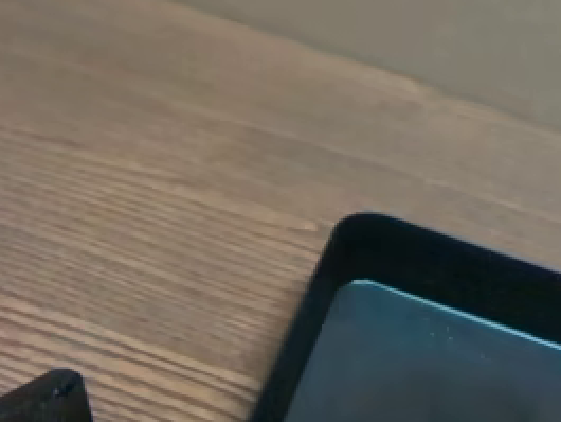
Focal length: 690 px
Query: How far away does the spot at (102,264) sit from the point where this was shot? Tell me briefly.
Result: Estimated at 358 millimeters.
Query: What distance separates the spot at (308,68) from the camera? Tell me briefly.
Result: Around 586 millimeters.
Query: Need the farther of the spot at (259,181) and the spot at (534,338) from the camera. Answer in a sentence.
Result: That's the spot at (259,181).
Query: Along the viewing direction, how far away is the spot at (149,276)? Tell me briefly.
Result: About 356 millimeters from the camera.
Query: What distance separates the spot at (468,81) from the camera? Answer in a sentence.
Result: I'd say 599 millimeters.
